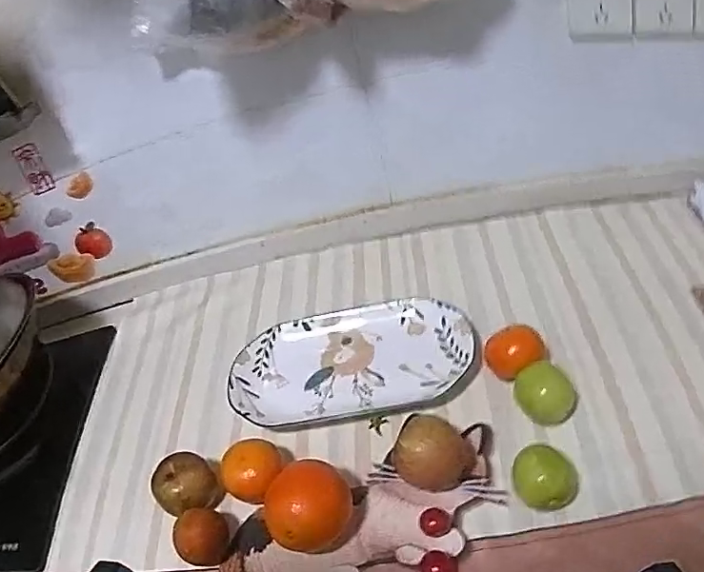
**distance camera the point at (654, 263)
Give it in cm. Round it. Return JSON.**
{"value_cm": 69}

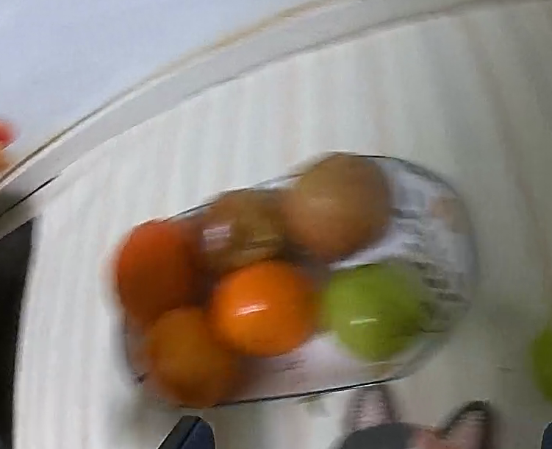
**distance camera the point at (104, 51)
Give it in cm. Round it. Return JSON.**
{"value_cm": 45}

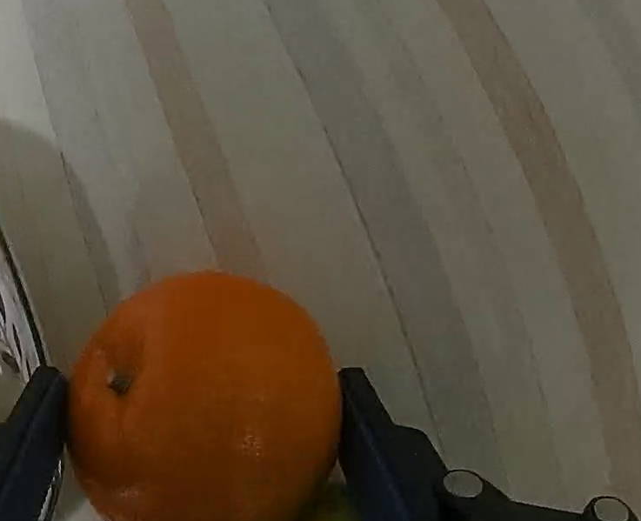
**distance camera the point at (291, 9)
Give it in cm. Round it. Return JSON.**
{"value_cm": 14}

